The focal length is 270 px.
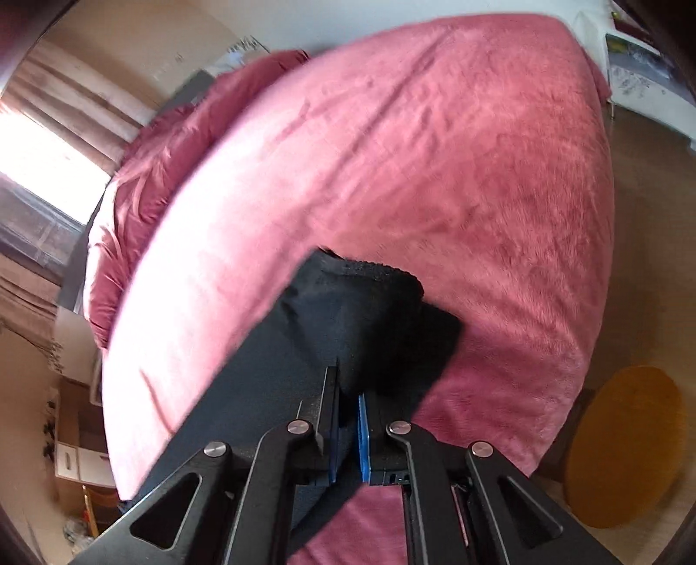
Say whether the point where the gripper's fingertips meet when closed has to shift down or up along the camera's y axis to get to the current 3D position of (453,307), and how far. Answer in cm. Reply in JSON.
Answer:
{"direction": "up", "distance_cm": 3.0}

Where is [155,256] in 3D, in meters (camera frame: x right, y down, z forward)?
(-0.552, -0.127, 0.635)

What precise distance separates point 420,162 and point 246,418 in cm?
29.8

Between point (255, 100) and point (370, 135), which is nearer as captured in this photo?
point (370, 135)

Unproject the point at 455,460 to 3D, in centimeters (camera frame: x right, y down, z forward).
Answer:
(3.5, 5.0, 6.6)

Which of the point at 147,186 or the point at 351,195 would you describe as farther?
the point at 147,186

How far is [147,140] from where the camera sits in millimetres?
1113

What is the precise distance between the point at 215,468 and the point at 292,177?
38.9 centimetres

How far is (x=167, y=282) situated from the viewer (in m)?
0.479

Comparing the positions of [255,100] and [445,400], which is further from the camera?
[255,100]

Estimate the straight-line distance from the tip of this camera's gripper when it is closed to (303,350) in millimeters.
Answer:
61

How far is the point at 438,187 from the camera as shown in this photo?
0.230 m

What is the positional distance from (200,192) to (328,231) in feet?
1.882

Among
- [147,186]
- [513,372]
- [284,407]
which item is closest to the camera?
[513,372]

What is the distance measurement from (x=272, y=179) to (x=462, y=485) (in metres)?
0.452

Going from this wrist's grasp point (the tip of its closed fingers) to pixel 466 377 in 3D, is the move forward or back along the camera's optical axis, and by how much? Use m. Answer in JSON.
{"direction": "forward", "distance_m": 0.027}

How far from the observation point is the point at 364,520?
0.146 m

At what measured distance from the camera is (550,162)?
174 mm

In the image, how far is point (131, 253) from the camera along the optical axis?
0.859 metres

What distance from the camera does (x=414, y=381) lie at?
6.40 inches

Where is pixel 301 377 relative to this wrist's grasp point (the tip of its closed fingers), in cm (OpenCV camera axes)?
(-2.9, 1.7, 4.6)

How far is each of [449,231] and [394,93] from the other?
327 mm

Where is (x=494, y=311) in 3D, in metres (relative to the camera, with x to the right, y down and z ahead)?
(0.105, 0.008, 0.161)

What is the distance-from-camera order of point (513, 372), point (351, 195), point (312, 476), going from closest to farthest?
1. point (312, 476)
2. point (513, 372)
3. point (351, 195)

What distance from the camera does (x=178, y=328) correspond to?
1.210ft

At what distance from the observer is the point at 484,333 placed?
0.161m

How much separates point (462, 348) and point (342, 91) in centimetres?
57.2
